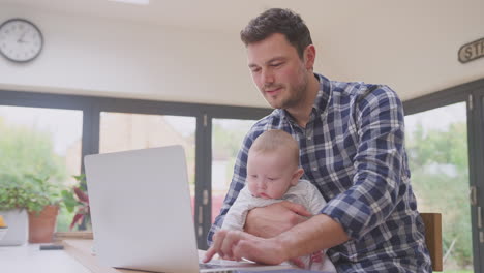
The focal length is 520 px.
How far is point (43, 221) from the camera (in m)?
2.762
